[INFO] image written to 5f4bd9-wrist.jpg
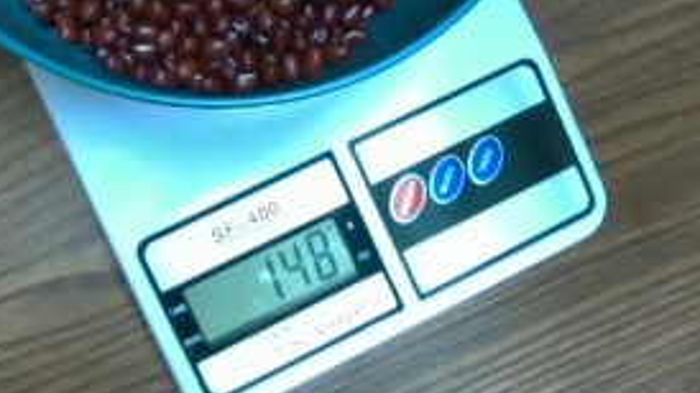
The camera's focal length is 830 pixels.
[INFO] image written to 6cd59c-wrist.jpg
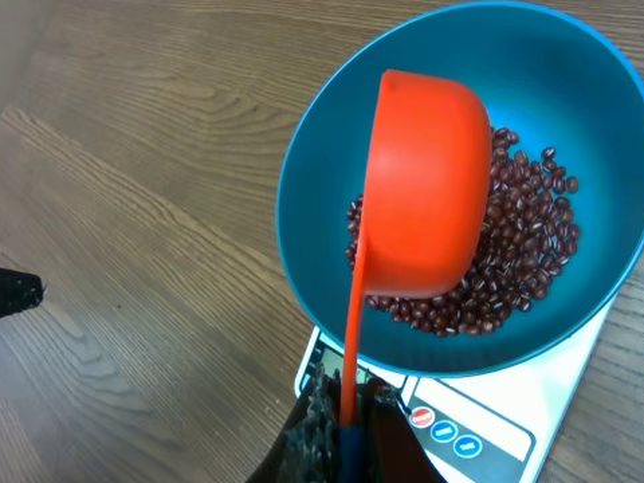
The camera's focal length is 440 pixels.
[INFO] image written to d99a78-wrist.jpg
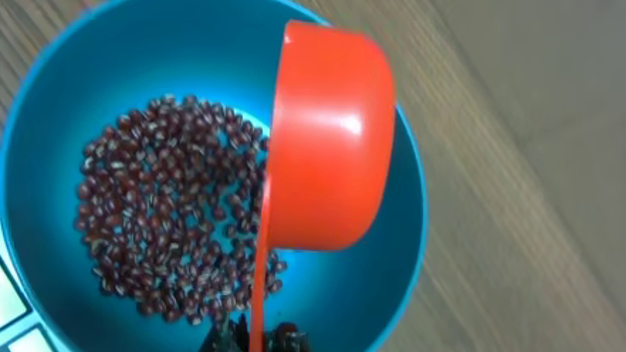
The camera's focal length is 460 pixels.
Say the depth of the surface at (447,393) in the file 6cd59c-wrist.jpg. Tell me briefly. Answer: Maybe 9.3 in.
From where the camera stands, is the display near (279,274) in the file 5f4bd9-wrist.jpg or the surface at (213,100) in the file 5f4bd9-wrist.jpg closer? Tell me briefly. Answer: Should be the surface at (213,100) in the file 5f4bd9-wrist.jpg.
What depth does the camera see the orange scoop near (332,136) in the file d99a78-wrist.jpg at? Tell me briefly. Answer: 4.1 in or so.
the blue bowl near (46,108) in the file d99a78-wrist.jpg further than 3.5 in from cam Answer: Yes.
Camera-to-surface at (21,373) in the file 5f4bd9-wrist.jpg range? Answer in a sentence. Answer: It's 10.2 in away.
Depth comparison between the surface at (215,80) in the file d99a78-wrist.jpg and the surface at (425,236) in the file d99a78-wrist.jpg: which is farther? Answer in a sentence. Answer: The surface at (215,80) in the file d99a78-wrist.jpg is the farther one.
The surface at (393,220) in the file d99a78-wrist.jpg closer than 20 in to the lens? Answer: Yes.
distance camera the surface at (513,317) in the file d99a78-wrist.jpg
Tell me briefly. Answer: Roughly 14.1 in.
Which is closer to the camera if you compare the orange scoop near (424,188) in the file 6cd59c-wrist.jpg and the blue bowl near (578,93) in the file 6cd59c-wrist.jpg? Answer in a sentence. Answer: The closer one is the orange scoop.
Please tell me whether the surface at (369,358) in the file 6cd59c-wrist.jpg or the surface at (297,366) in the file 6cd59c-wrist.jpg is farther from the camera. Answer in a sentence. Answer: I'd go with the surface at (297,366) in the file 6cd59c-wrist.jpg.
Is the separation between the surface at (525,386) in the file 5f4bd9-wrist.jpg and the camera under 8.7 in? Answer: No.
